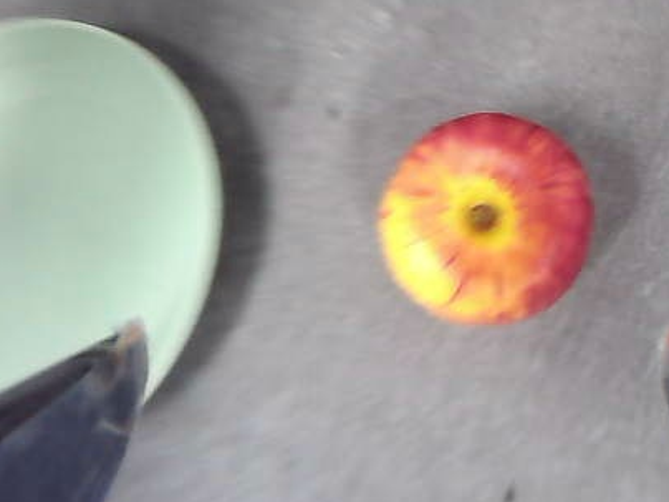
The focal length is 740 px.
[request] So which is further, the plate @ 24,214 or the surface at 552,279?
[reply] the plate @ 24,214
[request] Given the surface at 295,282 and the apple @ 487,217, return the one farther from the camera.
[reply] the surface at 295,282
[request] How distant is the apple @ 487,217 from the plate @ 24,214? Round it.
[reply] approx. 22 centimeters
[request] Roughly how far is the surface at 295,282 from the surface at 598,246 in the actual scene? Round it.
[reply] approx. 12 centimeters
